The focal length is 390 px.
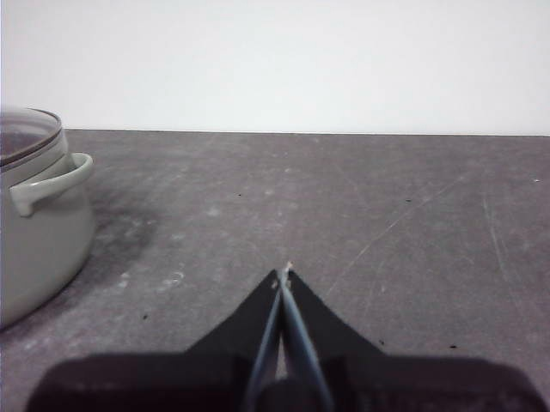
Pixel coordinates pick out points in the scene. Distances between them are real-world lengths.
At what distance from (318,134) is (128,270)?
0.487 m

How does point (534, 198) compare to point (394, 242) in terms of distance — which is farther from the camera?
point (534, 198)

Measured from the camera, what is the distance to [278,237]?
436 millimetres

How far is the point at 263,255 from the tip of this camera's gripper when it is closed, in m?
0.274

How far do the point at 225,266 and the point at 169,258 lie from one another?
0.205ft

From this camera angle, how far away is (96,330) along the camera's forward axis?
319 millimetres

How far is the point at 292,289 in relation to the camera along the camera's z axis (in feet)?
0.368

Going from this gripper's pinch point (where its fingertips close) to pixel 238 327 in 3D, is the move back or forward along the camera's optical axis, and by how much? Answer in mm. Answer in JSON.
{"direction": "back", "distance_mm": 45}

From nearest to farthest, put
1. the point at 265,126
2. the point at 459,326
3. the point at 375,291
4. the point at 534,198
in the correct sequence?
the point at 459,326 < the point at 375,291 < the point at 534,198 < the point at 265,126

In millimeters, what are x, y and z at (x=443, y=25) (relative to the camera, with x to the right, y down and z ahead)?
(277, -308, 666)

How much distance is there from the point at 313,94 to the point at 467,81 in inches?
10.89

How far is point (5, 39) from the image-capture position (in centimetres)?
77.2

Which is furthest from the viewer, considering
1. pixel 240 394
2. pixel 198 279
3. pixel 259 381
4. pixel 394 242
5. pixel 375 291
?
pixel 394 242

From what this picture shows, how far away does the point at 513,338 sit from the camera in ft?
0.978

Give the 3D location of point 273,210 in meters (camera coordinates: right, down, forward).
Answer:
(-0.010, 0.008, 0.493)

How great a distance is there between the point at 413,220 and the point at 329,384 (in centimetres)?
41.9

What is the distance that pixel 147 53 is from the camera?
0.754m

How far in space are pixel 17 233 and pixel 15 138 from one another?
164 mm

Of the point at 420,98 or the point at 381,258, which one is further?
the point at 420,98

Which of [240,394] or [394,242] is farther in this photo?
[394,242]

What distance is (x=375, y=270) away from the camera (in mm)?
377

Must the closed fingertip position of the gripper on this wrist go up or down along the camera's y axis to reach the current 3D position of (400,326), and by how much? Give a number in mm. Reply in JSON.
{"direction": "down", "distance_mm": 72}

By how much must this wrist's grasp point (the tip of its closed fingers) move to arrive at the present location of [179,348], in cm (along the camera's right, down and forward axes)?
(-7.9, 8.5, 16.6)

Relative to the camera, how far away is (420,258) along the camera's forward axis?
39.2cm

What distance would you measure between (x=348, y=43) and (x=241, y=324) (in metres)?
0.700

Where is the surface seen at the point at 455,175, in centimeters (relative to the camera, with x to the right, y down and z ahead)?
(25.4, -4.3, 57.1)

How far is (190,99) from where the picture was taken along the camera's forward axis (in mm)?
784
